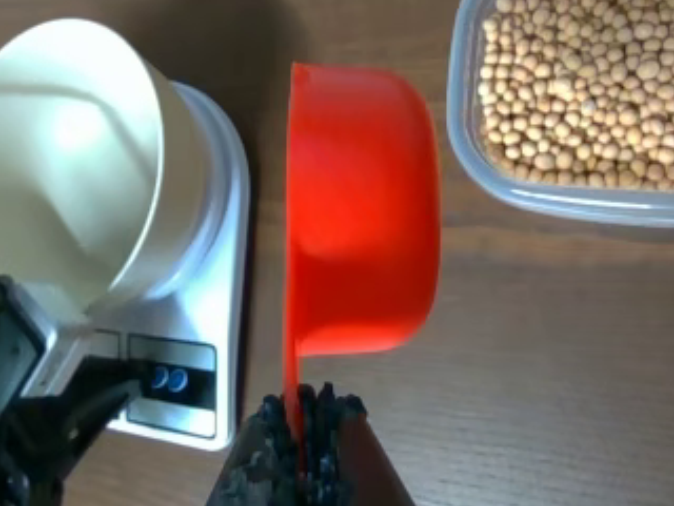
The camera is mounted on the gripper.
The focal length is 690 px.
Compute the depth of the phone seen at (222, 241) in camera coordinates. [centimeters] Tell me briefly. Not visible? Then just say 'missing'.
missing
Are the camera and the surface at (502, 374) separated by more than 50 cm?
no
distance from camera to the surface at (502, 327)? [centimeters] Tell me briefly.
The surface at (502, 327) appears at a camera distance of 35 cm.
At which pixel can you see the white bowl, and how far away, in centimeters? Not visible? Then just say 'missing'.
(70, 157), 43 cm
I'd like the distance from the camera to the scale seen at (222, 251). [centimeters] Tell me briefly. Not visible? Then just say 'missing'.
The scale seen at (222, 251) appears at a camera distance of 40 cm.
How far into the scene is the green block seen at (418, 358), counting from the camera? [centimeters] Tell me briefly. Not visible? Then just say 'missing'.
missing
